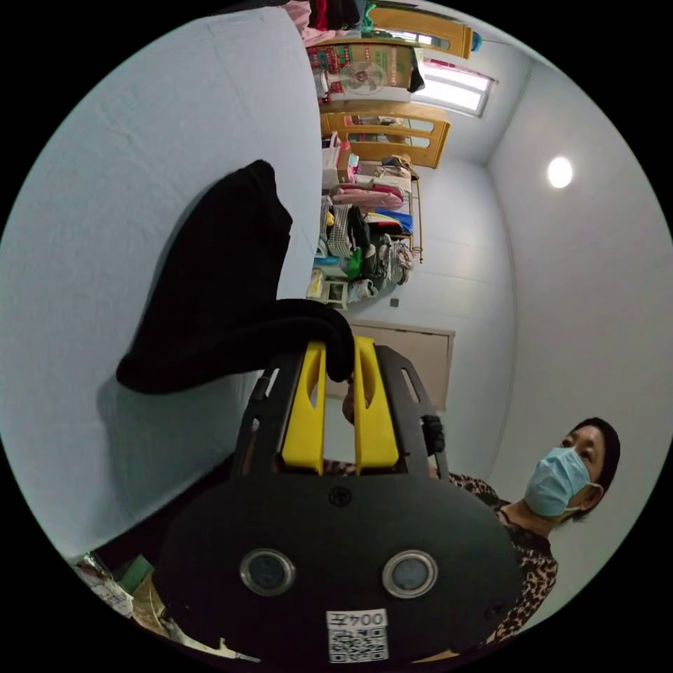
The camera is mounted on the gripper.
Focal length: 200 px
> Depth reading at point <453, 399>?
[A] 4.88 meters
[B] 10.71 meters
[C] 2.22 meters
[C] 2.22 meters
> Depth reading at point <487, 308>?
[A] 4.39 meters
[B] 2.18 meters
[B] 2.18 meters
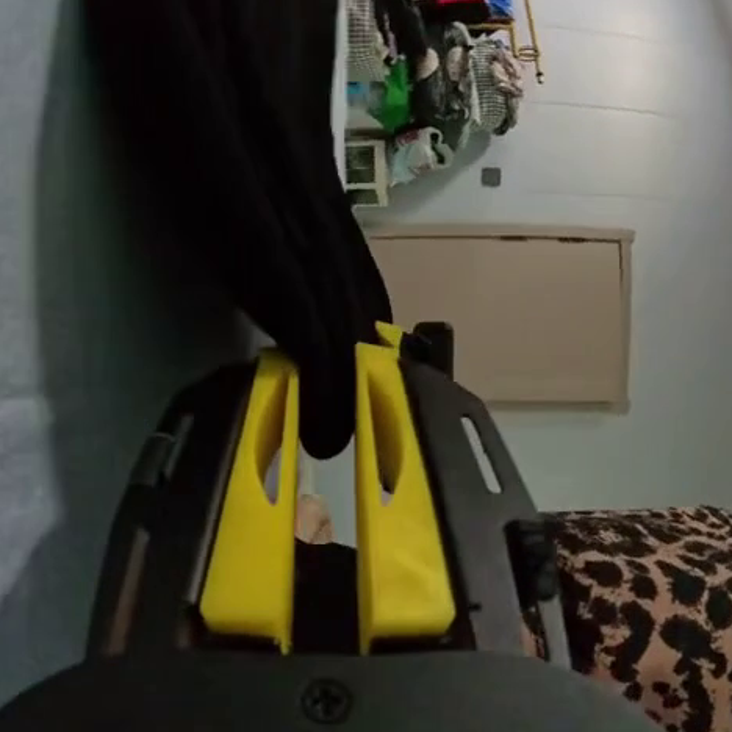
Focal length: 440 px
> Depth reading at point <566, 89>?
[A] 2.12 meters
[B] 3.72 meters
[A] 2.12 meters
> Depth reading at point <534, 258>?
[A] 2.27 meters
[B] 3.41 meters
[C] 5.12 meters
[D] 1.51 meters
[A] 2.27 meters
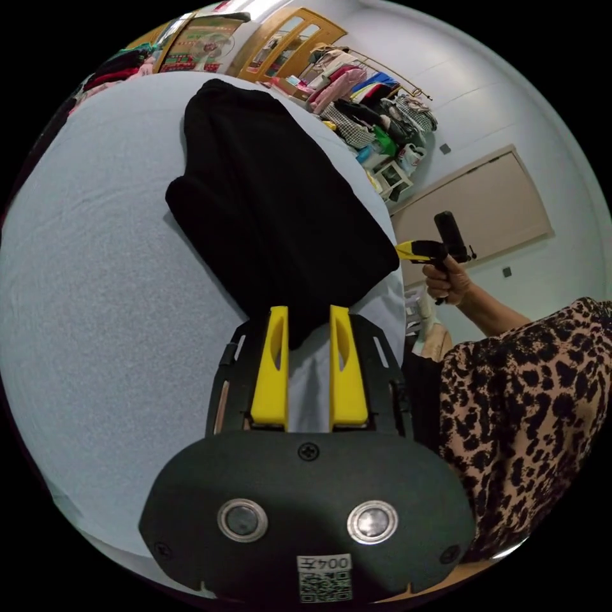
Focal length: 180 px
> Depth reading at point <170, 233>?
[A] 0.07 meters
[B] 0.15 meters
[B] 0.15 meters
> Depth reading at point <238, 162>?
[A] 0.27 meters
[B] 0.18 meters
[B] 0.18 meters
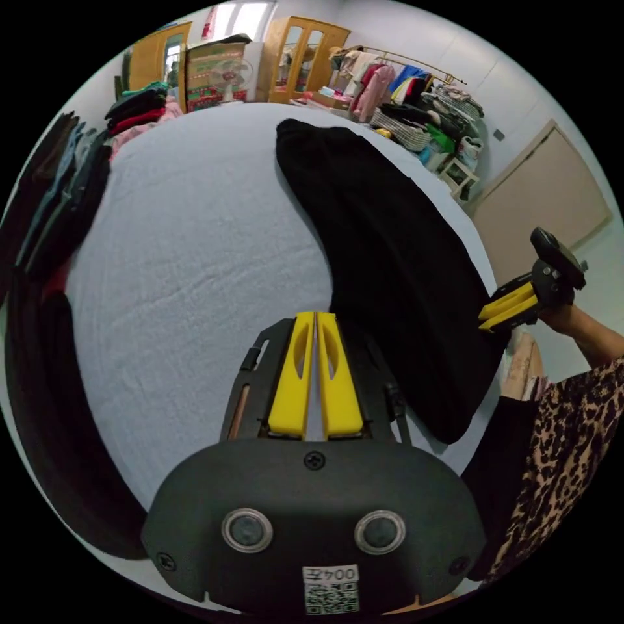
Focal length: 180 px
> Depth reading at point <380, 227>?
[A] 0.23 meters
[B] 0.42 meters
[A] 0.23 meters
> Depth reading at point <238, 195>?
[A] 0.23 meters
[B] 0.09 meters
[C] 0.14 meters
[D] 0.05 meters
[A] 0.23 meters
